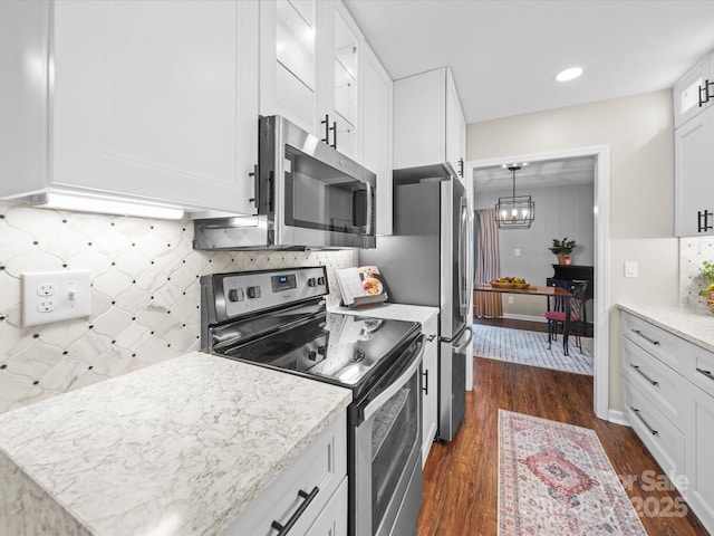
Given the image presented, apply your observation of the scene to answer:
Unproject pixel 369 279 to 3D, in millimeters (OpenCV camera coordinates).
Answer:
(85, 77, 2059)

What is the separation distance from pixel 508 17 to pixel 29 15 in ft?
6.29

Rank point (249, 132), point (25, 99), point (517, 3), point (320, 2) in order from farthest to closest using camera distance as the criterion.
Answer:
point (517, 3) > point (320, 2) > point (249, 132) > point (25, 99)

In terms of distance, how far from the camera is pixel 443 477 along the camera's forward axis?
1.77m

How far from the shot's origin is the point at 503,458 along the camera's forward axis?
6.30 feet

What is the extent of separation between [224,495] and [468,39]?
2.26 m

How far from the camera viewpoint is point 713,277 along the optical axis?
1.97 metres

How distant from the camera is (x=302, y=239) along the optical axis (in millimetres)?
1024

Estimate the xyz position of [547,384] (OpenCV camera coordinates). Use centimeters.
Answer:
(184, 113, 302)

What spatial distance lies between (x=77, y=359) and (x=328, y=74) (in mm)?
1302

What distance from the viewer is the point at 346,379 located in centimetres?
86

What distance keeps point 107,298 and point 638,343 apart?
2.91 m

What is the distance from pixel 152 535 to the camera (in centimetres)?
39

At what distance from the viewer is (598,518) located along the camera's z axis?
1.49m

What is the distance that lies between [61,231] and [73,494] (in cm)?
64

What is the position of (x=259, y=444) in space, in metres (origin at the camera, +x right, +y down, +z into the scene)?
(-0.18, 0.33, 0.58)

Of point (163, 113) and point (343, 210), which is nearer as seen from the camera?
point (163, 113)

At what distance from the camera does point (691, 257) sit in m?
2.18

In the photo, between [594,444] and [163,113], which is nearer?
[163,113]

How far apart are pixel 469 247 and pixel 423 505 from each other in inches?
66.0

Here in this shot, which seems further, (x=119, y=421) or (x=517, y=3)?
(x=517, y=3)

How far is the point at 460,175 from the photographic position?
2.56 metres

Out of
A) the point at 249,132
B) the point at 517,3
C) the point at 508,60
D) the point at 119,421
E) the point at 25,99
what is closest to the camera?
the point at 25,99
